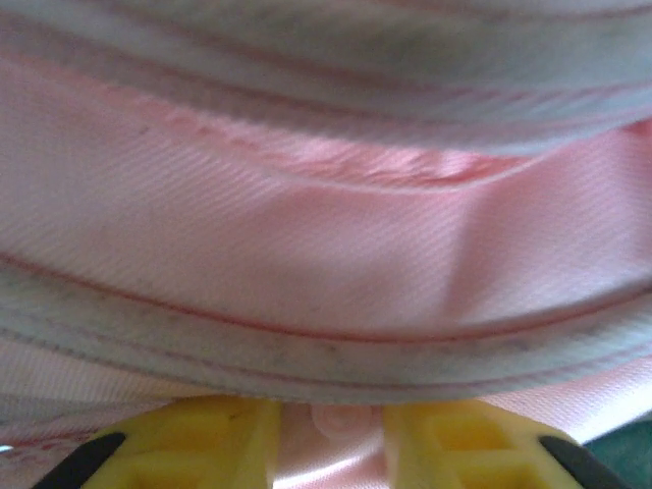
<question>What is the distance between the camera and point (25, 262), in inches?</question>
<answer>around 2.7 inches</answer>
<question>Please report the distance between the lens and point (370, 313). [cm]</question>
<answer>around 7.6 centimetres</answer>
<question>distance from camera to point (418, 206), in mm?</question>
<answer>around 75 millimetres</answer>
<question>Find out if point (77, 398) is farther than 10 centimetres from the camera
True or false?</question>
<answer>false</answer>
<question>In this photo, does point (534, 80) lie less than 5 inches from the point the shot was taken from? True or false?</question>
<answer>true</answer>
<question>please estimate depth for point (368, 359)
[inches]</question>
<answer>around 2.9 inches</answer>
